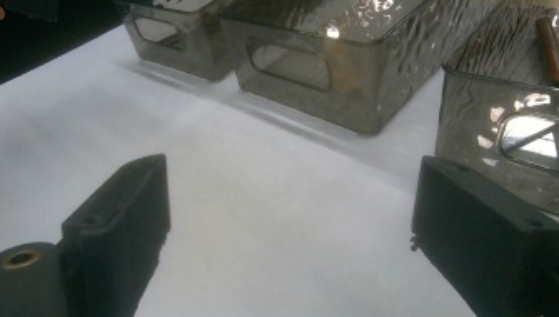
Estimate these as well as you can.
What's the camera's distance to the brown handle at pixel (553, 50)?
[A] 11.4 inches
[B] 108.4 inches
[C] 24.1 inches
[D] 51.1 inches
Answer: A
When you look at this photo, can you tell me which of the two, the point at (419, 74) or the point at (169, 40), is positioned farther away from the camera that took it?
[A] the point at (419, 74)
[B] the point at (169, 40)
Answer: B
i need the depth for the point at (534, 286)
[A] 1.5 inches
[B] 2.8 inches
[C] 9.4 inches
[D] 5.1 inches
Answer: B
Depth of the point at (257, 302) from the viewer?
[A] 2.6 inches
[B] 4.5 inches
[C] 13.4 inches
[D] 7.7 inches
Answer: D
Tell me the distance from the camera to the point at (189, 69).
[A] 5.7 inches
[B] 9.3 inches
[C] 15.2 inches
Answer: C
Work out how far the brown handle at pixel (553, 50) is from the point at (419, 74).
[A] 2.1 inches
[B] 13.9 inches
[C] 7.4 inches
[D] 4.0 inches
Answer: D
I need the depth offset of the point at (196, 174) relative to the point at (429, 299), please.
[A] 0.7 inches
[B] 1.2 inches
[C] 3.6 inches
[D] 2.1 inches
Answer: C
